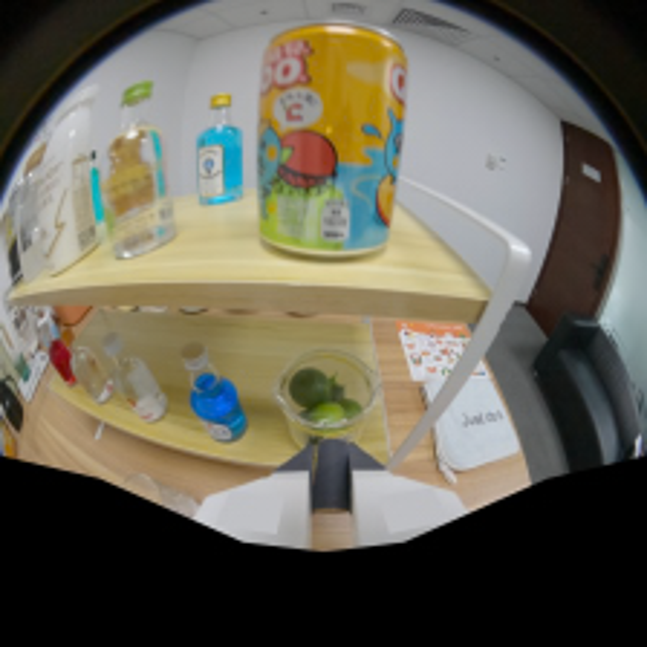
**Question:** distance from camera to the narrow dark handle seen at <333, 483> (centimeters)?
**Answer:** The camera is 9.9 centimeters from the narrow dark handle seen at <333, 483>.

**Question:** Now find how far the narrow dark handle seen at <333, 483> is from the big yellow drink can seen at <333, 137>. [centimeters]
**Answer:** It's about 13.4 centimeters.

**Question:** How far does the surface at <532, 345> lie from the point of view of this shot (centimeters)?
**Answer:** Looks like 166.6 centimeters.

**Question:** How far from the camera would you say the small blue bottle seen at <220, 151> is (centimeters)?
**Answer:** I'd estimate 13.9 centimeters.

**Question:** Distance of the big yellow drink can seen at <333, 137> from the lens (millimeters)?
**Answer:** 58 millimeters.

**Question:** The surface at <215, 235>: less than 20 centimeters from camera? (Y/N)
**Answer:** Y

